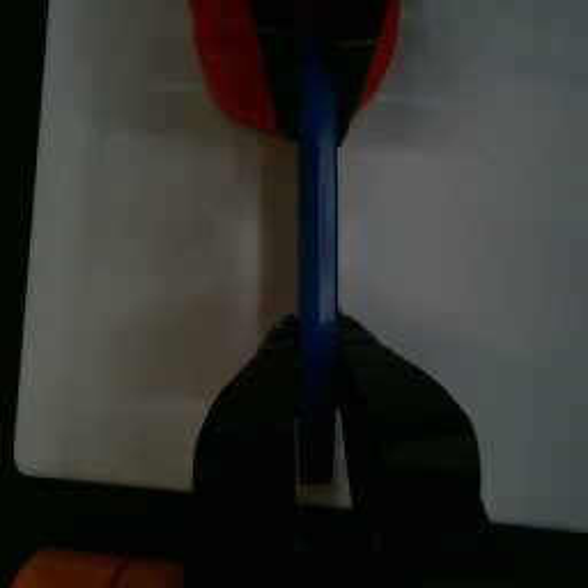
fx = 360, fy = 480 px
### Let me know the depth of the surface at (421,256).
The depth is 15 cm.

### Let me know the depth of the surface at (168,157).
The depth is 16 cm.

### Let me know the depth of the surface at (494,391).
The depth is 15 cm.

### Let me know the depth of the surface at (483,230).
The depth is 15 cm.

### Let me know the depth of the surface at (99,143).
The depth is 17 cm.

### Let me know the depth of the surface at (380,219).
The depth is 15 cm.

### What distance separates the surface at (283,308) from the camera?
Its depth is about 15 cm.

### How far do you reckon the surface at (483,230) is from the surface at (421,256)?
The distance is about 3 cm.

